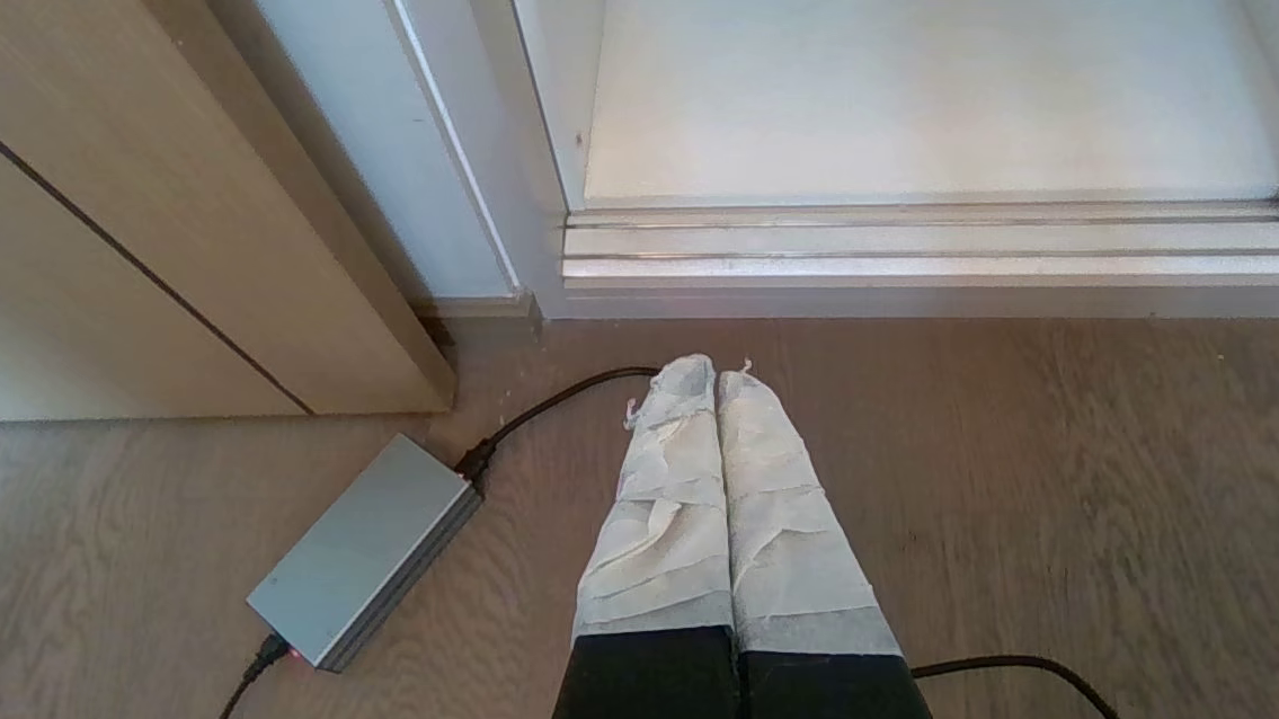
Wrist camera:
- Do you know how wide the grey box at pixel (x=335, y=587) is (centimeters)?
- 10.9 centimeters
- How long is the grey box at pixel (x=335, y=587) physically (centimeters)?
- 20.5 centimeters
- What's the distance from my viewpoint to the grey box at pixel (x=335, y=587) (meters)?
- 0.665 meters
